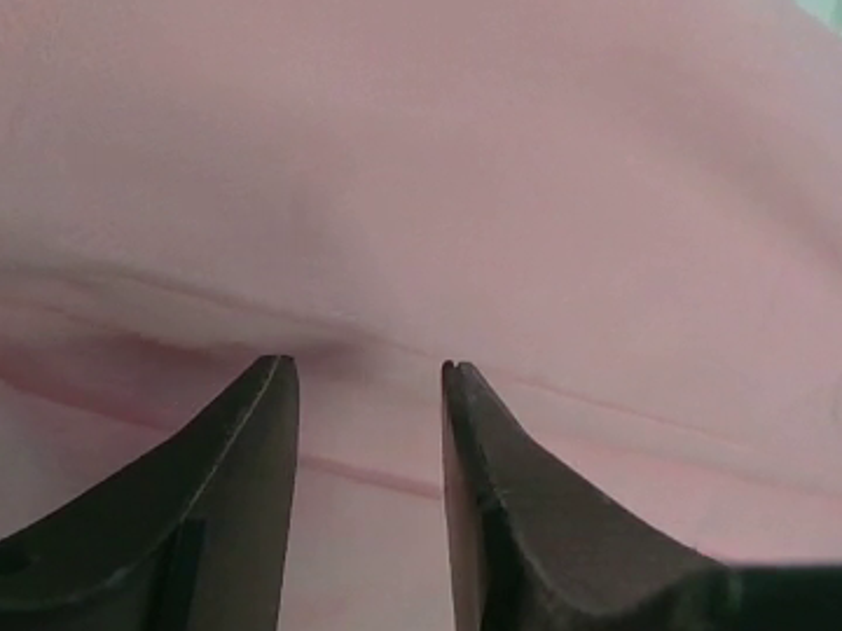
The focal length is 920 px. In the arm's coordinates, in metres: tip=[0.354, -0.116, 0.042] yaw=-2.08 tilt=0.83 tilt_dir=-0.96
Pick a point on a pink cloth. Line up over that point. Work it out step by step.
Pink cloth: at (305, 57)
Spot straight below the gripper: (309, 341)
Error right in the picture ≈ -0.001 m
Error up in the picture ≈ 0.052 m
Picture right, in the arm's axes = (cos(yaw), sin(yaw)) = (cos(-2.08), sin(-2.08)) = (-0.487, -0.873)
Picture up, in the arm's axes = (-sin(yaw), cos(yaw)) = (0.873, -0.487)
Move = error right * picture right + error up * picture up = -0.001 * (-0.487, -0.873) + 0.052 * (0.873, -0.487) = (0.046, -0.024) m
Target = tip + move = (0.354, -0.116) + (0.046, -0.024) = (0.400, -0.140) m
Length of the move = sqrt(0.046^2 + (-0.024)^2) = 0.052 m
Lined up to begin with (within 0.02 m)? 0.052 >= 0.02, so no
